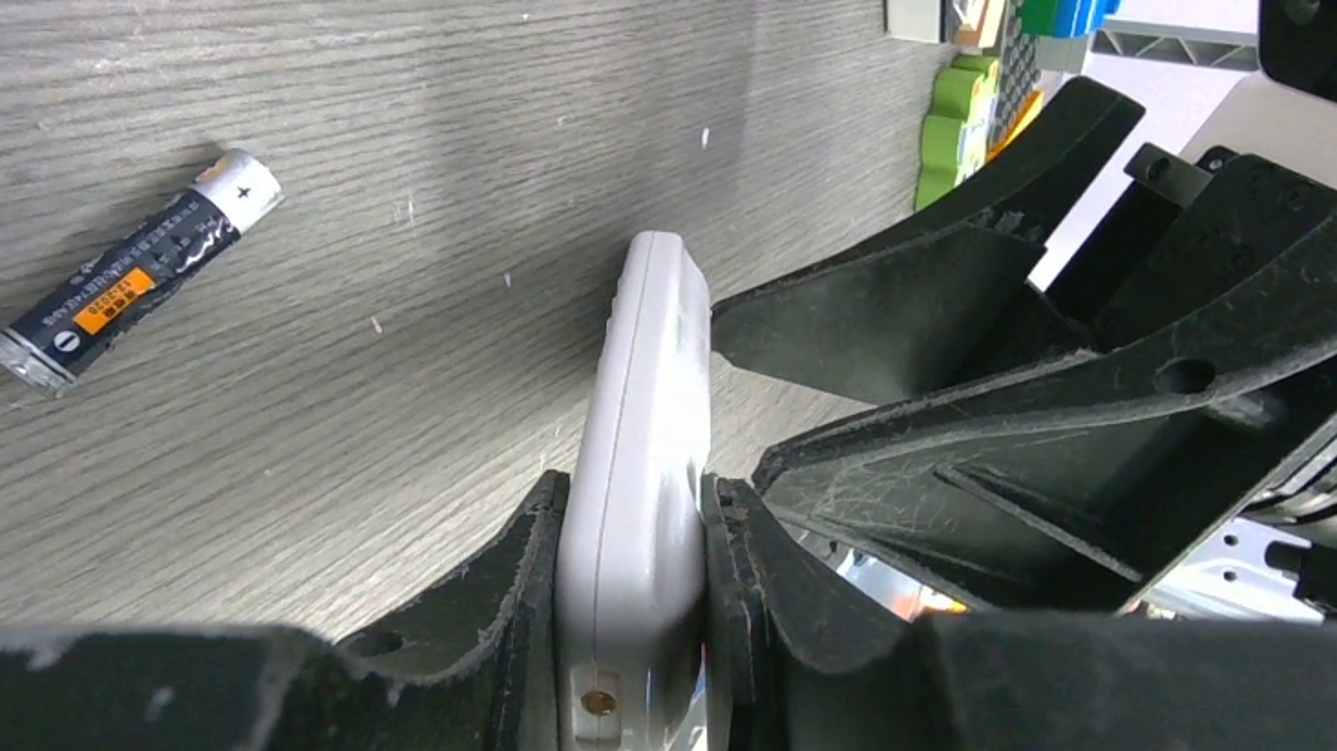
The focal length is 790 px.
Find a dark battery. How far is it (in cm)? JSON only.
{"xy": [134, 269], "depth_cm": 10.4}
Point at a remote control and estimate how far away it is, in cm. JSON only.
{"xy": [645, 362], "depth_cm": 14.1}
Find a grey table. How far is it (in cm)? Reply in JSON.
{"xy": [435, 79], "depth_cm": 14.3}
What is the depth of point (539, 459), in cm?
20.8
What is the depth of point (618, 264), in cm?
20.8
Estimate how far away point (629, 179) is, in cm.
20.0
